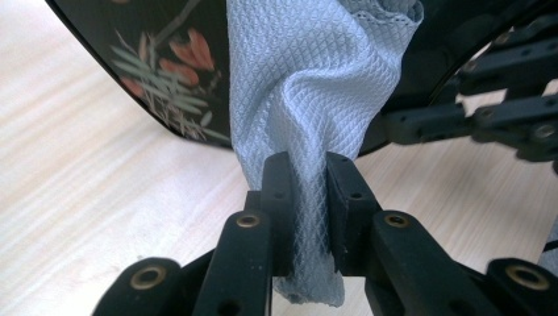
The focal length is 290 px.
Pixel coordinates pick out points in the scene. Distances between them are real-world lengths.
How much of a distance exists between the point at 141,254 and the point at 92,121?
0.107m

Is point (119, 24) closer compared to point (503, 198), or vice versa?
point (119, 24)

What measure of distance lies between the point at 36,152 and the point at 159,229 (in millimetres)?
105

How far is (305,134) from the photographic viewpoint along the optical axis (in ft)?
0.302

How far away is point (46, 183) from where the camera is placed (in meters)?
0.196

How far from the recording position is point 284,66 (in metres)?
0.095

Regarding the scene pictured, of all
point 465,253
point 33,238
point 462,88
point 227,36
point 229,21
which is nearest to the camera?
point 229,21

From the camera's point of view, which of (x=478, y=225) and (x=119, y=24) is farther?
(x=478, y=225)

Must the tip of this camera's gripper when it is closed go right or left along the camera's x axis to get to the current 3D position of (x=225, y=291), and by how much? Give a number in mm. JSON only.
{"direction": "left", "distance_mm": 19}

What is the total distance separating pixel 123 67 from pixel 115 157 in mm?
79

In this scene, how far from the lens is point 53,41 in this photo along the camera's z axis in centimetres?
23.0

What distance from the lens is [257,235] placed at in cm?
6.5

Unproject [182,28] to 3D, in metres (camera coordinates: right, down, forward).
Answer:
(-0.044, -0.059, 0.128)

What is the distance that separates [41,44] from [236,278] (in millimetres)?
277

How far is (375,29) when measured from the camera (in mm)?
97

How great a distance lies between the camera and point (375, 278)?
0.072 metres

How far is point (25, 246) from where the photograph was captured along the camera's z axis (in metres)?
0.182

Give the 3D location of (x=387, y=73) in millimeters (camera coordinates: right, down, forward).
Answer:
(37, -29, 98)

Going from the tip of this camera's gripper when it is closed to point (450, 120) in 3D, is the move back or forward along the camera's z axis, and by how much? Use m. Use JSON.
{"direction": "forward", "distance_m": 0.034}

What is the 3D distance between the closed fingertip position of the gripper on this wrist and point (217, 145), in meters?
0.122

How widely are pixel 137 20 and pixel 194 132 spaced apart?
0.090 meters

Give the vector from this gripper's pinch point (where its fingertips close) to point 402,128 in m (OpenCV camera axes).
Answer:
(0.058, -0.024, 0.043)

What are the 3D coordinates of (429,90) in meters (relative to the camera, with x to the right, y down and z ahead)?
(0.078, -0.035, 0.147)

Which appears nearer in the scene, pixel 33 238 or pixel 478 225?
pixel 33 238

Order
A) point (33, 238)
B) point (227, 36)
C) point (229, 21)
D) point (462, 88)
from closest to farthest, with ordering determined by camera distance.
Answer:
1. point (229, 21)
2. point (227, 36)
3. point (462, 88)
4. point (33, 238)

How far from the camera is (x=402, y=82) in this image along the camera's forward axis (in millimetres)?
145
